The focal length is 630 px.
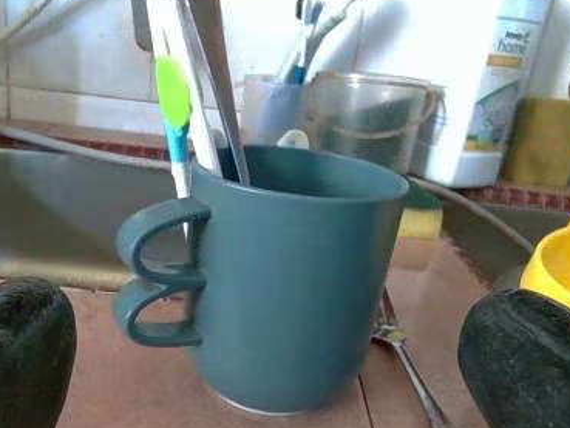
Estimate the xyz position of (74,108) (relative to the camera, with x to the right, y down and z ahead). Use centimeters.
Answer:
(-23.9, -12.0, 69.9)

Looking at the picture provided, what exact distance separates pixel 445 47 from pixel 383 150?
0.125 meters

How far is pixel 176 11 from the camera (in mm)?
228

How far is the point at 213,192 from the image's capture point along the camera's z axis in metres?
0.220

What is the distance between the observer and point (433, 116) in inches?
25.59

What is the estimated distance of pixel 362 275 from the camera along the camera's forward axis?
23.3 centimetres

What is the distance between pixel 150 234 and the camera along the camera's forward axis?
20.9 cm

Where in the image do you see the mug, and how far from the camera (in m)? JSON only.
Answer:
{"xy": [291, 275], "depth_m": 0.220}

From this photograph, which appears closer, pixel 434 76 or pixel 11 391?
pixel 11 391

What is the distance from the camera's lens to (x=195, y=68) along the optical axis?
9.05 inches

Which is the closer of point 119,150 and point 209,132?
point 209,132

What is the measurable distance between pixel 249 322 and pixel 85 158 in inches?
17.70

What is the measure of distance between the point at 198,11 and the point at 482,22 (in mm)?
413

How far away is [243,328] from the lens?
0.230m

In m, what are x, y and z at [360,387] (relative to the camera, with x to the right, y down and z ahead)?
(0.034, 0.078, 0.279)

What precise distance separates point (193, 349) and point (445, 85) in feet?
1.556

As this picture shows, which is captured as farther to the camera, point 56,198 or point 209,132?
point 56,198

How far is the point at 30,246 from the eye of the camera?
64.4 centimetres
